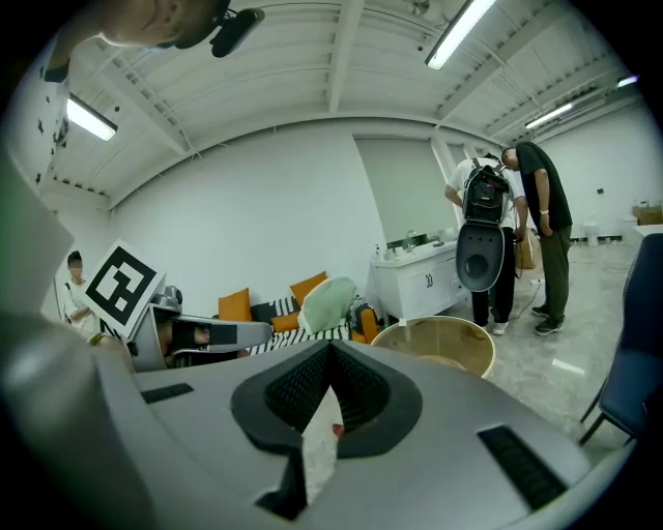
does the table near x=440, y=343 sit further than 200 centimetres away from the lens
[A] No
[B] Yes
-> A
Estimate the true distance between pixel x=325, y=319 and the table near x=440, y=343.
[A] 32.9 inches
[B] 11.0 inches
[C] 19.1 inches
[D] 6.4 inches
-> A
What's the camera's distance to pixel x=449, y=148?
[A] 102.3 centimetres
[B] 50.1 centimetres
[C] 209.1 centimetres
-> C
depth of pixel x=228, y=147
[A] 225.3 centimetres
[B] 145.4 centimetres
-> B
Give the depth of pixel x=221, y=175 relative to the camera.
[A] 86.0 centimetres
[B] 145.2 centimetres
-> B
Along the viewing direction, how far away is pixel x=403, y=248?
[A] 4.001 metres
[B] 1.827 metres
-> B
